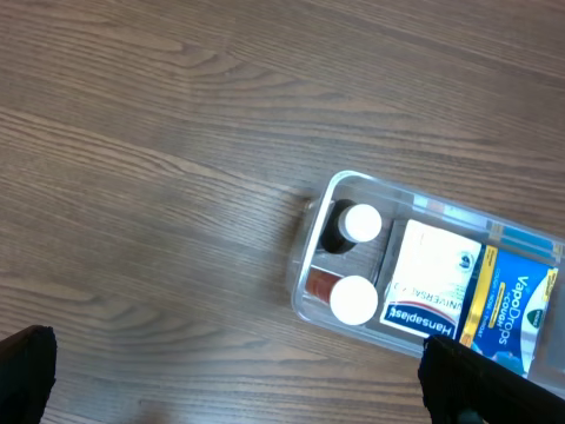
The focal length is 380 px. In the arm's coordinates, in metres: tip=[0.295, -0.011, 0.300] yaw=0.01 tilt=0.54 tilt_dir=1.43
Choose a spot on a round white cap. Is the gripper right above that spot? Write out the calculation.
Round white cap: pixel (354, 300)
Where the gripper would land: (209, 267)
Error right in the picture ≈ 0.100 m
Error up in the picture ≈ -0.015 m
Picture right, in the arm's axes = (cos(yaw), sin(yaw)) = (cos(0.01), sin(0.01)) = (1.000, 0.010)
Picture up, in the arm's axes = (-sin(yaw), cos(yaw)) = (-0.010, 1.000)
Move = error right · picture right + error up · picture up = 0.100 · (1.000, 0.010) + (-0.015) · (-0.010, 1.000) = (0.100, -0.014) m
Goal = tip + move = (0.295, -0.011) + (0.100, -0.014) = (0.395, -0.025) m
Distance to move = √(0.100² + (-0.014)²) = 0.101 m
Lined up (within 0.02 m)? 0.101 ≥ 0.02, so no
